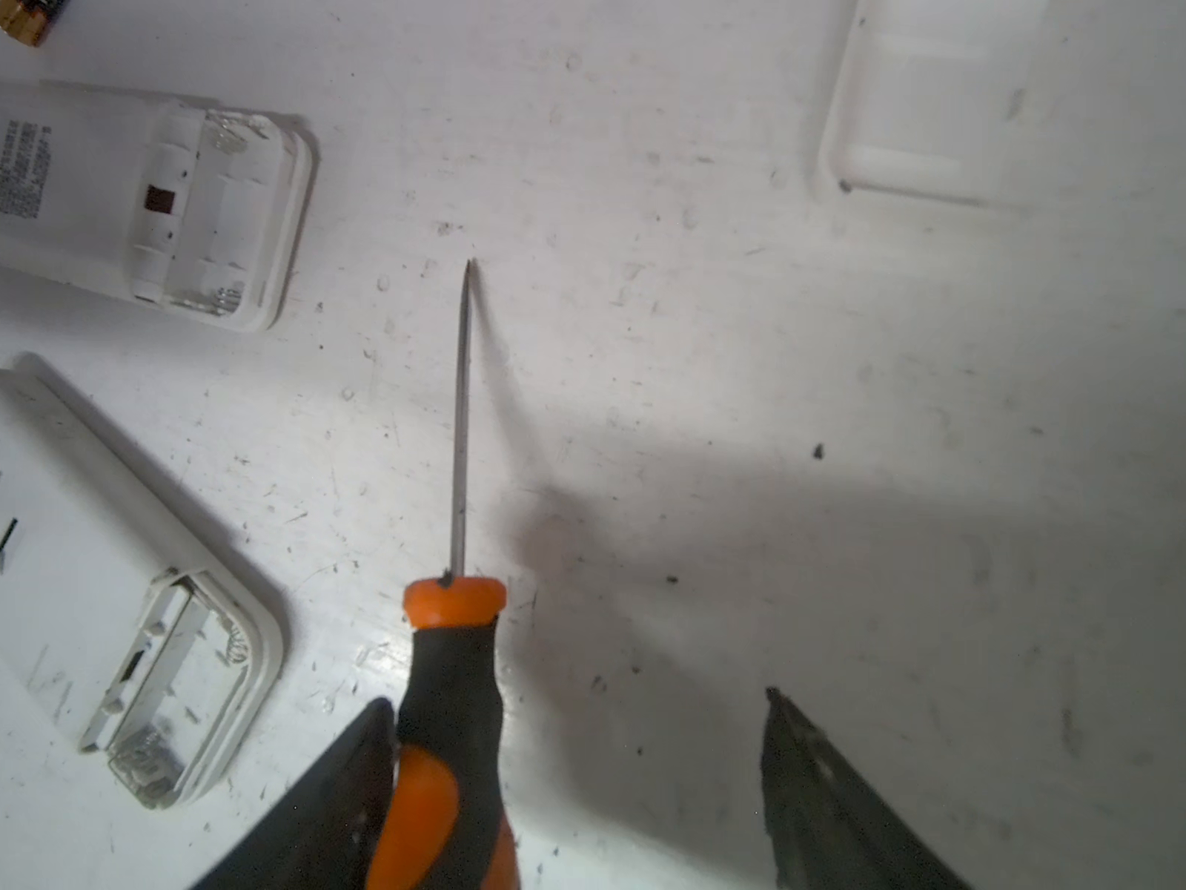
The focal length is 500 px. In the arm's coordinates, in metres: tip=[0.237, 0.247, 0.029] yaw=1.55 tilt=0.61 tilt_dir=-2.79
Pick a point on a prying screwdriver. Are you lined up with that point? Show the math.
Prying screwdriver: at (451, 678)
Spot straight below the gripper: (598, 682)
Offset right in the picture ≈ -0.020 m
Offset up in the picture ≈ 0.010 m
Picture right, in the arm's axes = (cos(yaw), sin(yaw)) = (cos(1.55), sin(1.55)) = (0.021, 1.000)
Picture up, in the arm's axes = (-sin(yaw), cos(yaw)) = (-1.000, 0.021)
Move = offset right × picture right + offset up × picture up = -0.020 × (0.021, 1.000) + 0.010 × (-1.000, 0.021) = (-0.010, -0.020) m
Target = tip + move = (0.237, 0.247) + (-0.010, -0.020) = (0.227, 0.227) m
Length of the move = √((-0.010)² + (-0.020)²) = 0.022 m
Lined up (within 0.02 m)? 0.022 ≥ 0.02, so no
